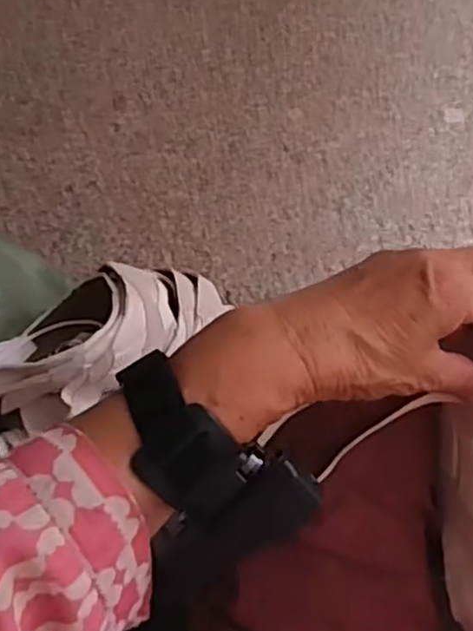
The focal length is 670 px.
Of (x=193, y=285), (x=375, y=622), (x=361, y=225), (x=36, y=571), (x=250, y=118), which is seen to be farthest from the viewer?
(x=250, y=118)

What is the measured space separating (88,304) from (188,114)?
1.318 feet

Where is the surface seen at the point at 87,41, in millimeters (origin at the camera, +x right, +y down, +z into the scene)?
(-255, -475, 1146)

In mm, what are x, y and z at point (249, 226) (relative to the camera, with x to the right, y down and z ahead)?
(20, -129, 955)

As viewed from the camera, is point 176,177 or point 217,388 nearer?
point 217,388

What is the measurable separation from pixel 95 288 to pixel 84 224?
22.0 centimetres

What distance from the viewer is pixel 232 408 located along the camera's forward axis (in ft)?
0.91

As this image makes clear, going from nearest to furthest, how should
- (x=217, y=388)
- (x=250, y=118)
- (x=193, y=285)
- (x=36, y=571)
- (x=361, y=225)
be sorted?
(x=36, y=571) < (x=217, y=388) < (x=193, y=285) < (x=361, y=225) < (x=250, y=118)

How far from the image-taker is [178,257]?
950 millimetres

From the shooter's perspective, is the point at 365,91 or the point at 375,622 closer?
the point at 375,622

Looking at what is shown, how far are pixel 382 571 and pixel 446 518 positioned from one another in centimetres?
5.5

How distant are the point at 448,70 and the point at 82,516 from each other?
1.01 m

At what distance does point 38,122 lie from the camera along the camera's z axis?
1.07 metres

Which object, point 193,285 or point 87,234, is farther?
point 87,234

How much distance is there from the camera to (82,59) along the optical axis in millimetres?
1125

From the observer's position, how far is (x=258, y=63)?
109.1cm

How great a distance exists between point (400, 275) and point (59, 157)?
849 millimetres

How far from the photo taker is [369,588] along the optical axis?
1.162 feet

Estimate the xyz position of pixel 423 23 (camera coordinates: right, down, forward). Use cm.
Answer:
(32.4, -50.5, 109.4)

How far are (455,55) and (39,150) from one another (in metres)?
0.69

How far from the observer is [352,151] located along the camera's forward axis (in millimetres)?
996

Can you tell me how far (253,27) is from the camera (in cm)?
112.9

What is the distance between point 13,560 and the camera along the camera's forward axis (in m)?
0.25
